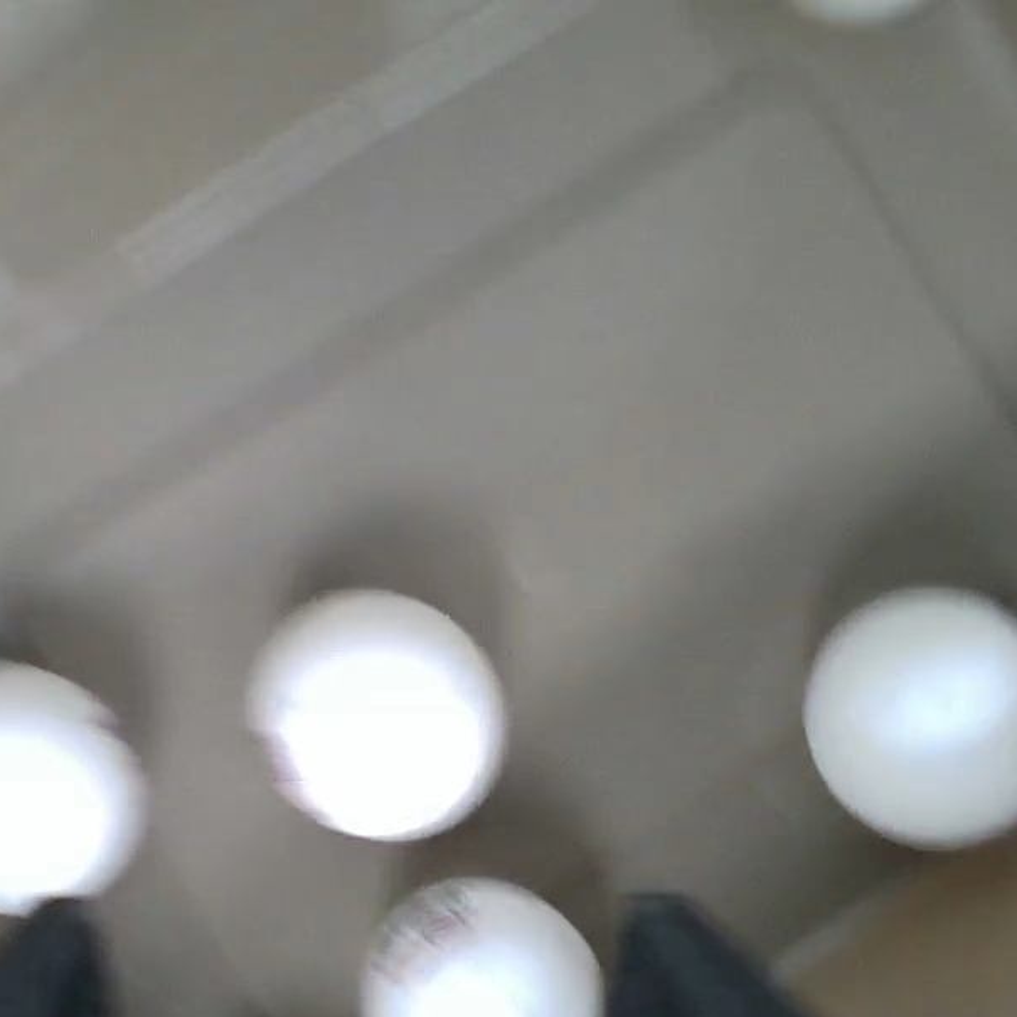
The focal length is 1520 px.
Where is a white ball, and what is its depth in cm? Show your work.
Location: (933, 701)
Edges: (936, 590), (936, 847)
Apparent size = 847 − 590 = 257 px
Physical size ≈ 4.6 cm
Depth = focal length × physical size ÷ apparent size = 1520 × 4.6 ÷ 257 = 27.2 cm
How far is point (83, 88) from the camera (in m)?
0.22
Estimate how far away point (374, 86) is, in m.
0.27
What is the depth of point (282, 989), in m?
0.28
